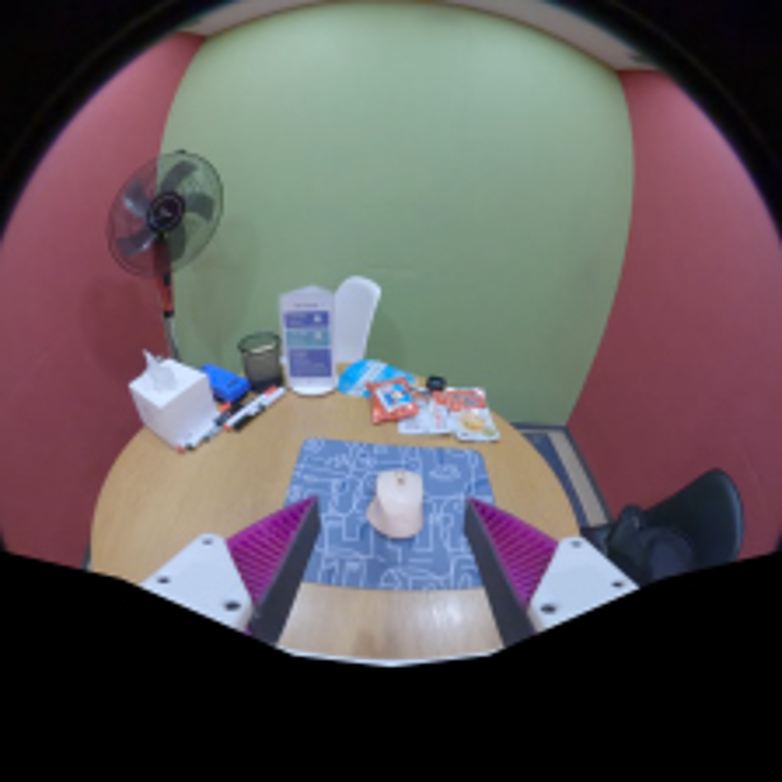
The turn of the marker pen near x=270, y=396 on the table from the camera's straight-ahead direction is 18 deg.
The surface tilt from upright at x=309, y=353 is 5 deg.
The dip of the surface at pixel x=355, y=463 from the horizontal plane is 1 deg.
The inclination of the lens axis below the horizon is 34 deg.
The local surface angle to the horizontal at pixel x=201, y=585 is 30 deg.
